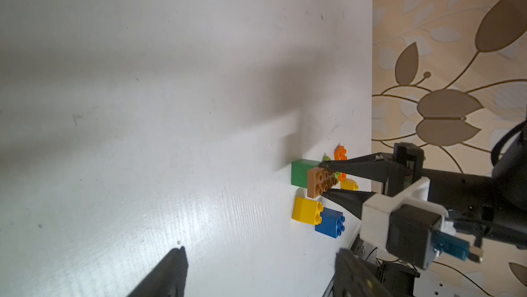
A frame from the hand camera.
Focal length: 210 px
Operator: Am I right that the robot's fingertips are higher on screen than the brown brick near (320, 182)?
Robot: No.
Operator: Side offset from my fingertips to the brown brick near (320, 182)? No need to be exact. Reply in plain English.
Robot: Around 8 centimeters right.
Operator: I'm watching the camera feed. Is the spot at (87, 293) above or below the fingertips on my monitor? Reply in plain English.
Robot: In the frame, the spot at (87, 293) is below the fingertips.
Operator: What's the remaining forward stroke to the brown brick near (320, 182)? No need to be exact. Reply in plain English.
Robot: Around 17 centimeters to go.
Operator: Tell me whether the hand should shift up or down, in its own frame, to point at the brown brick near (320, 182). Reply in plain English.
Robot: You'd move down.
